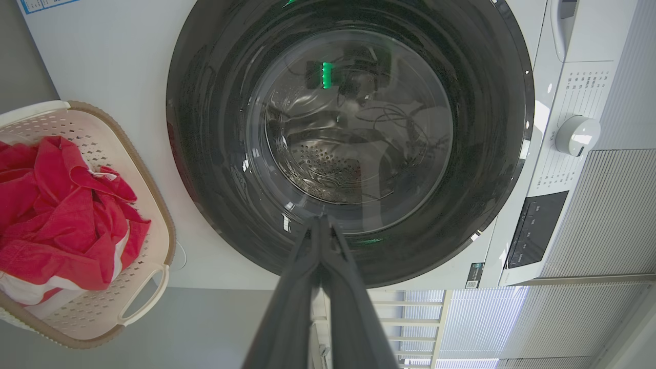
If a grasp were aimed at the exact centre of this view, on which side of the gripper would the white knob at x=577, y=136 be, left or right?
right
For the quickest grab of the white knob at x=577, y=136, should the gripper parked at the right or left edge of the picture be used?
right
